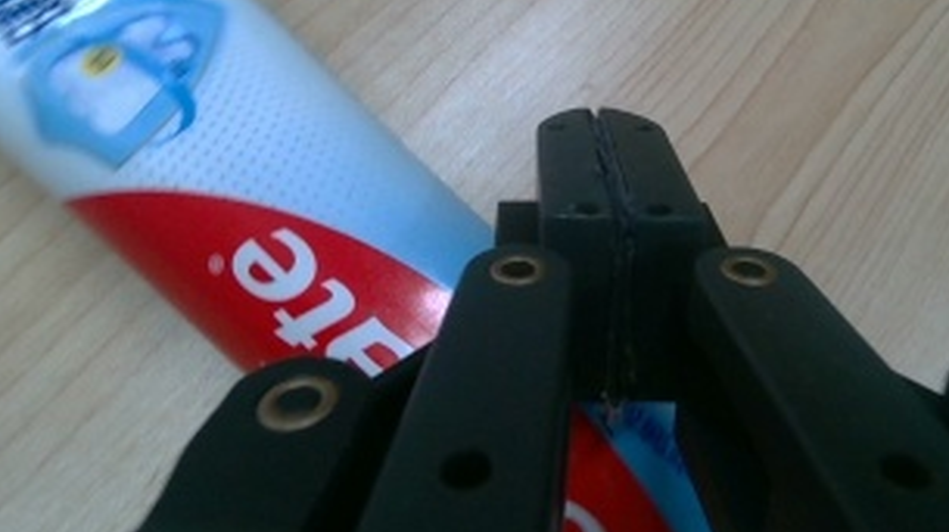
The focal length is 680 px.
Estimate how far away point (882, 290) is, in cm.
13.7
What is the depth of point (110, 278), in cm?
11.5
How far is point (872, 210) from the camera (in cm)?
14.3
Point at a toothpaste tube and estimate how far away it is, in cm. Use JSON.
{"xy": [91, 38], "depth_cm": 10.3}
